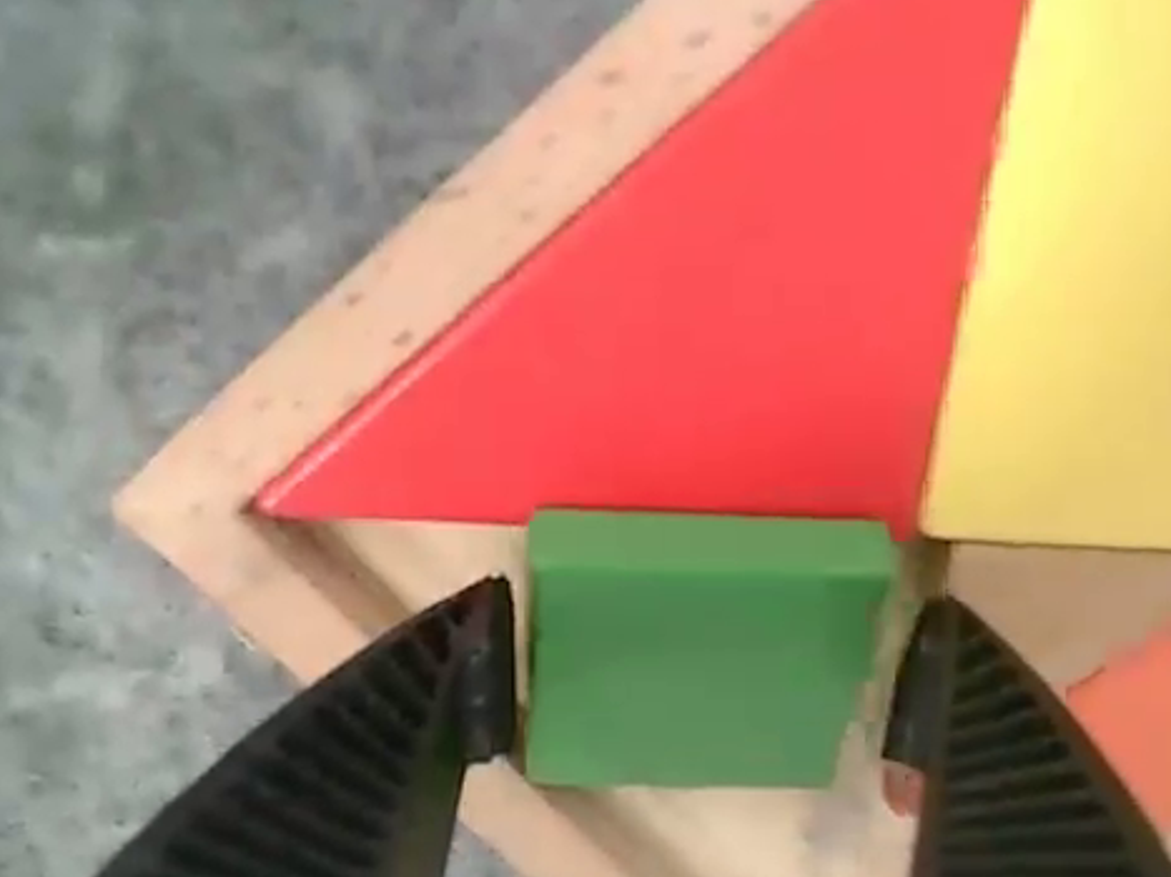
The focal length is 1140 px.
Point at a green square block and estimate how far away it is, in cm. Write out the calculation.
Position in the image: (708, 647)
Opposite edges: (531, 649), (877, 654)
Apparent size = √((877 - 531)² + (654 - 649)²) = 346 px
True size ≈ 3.6 cm
Depth = focal length × true size / apparent size = 1140 × 3.6 / 346 = 11.9 cm
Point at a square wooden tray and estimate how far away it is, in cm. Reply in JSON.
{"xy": [537, 214], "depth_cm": 10.8}
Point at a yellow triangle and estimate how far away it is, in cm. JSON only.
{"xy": [1137, 291], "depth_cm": 10.9}
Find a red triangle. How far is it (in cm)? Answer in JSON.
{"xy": [761, 266], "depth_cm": 10.8}
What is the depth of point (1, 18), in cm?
10.9
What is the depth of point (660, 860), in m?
0.14
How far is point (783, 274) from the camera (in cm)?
10.8
